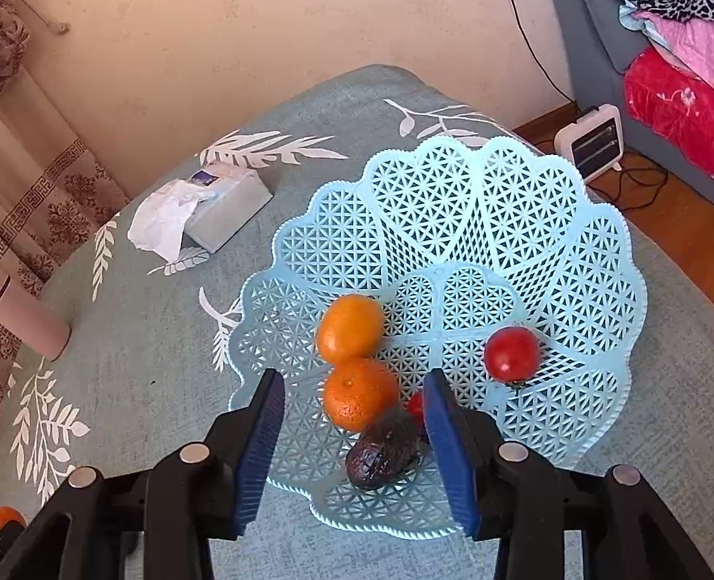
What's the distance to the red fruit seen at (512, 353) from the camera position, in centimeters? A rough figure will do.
17 cm
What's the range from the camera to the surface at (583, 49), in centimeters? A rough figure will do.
106 cm
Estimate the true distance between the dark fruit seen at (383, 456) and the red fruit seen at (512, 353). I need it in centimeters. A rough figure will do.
8 cm
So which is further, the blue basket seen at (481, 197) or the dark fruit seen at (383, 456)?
the blue basket
